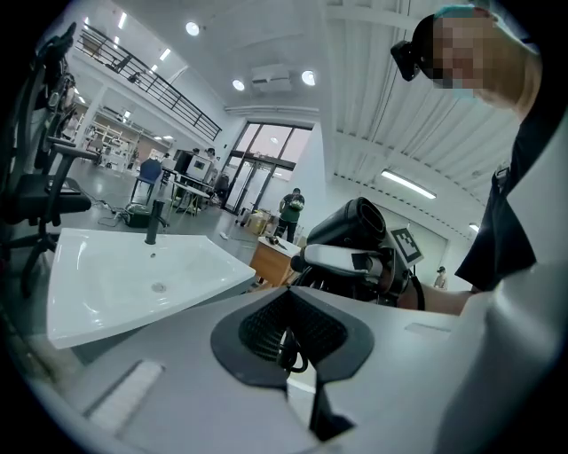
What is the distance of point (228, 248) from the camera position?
6.552 feet

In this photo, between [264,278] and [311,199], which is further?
[311,199]

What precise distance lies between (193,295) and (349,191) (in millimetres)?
4048

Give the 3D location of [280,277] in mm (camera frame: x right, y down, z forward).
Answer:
(-65, 589, 1350)

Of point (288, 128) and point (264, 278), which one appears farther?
point (288, 128)

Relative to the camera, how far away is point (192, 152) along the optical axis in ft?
7.577

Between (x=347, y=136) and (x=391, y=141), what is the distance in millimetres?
745

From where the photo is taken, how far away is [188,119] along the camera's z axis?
3604 mm

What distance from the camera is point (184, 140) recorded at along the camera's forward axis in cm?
386.0

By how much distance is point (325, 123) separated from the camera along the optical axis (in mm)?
1757

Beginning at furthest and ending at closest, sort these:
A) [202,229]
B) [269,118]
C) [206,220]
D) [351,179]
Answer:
[269,118]
[351,179]
[206,220]
[202,229]

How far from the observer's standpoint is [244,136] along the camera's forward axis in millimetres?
5081

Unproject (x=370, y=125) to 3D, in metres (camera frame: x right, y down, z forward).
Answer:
(1.252, -1.444, 1.538)

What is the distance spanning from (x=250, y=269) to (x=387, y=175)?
2608mm

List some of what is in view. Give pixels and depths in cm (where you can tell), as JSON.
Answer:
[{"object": "counter", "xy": [116, 276]}, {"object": "dryer", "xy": [351, 223], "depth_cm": 16.1}]

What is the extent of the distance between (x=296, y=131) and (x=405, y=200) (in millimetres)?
4400

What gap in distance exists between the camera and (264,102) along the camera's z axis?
4.128m

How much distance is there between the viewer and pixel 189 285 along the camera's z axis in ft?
1.229
